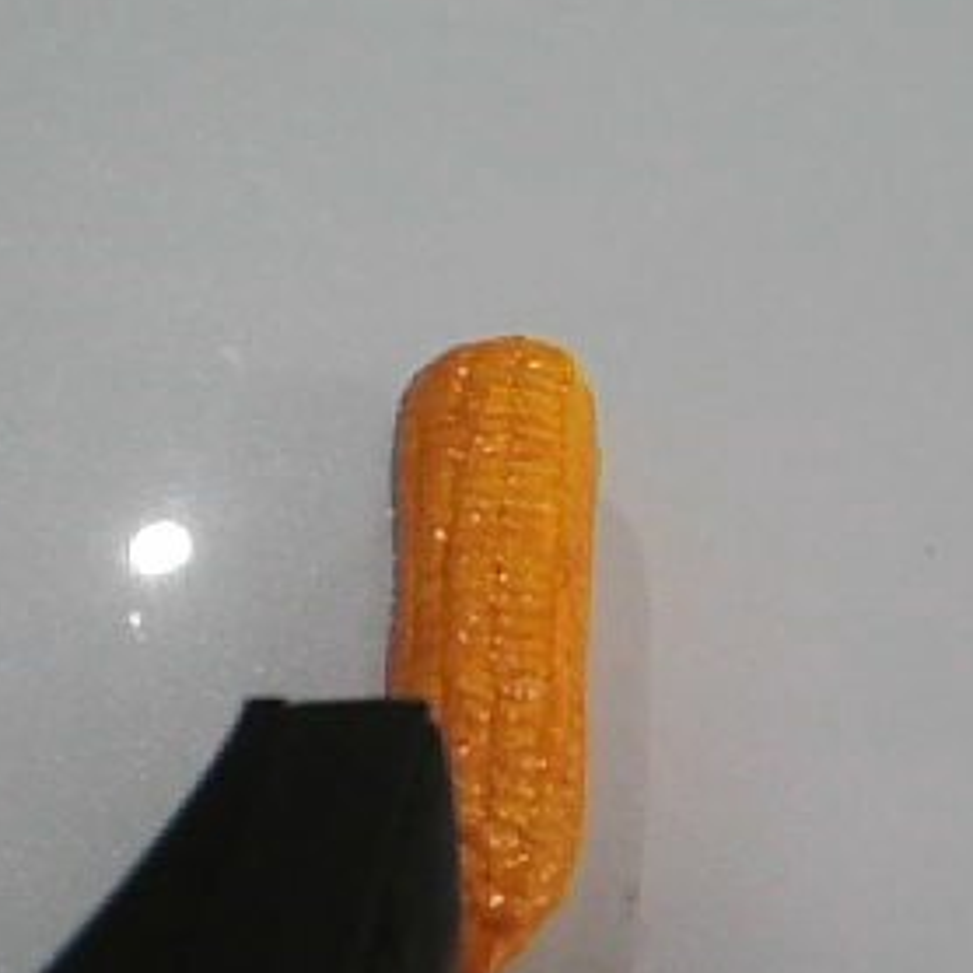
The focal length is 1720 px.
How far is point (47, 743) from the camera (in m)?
0.35
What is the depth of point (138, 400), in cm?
40.5
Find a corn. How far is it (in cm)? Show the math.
Location: (498, 425)
Endpoints: (389, 661), (582, 668)
Size in pixels = sqrt((582 - 389)^2 + (668 - 661)^2) = 193 px
Real size: about 3.7 cm
Distance from the camera = focal length * real size / size in pixels = 1720 * 3.7 / 193 = 33.0 cm
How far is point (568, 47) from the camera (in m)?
0.49
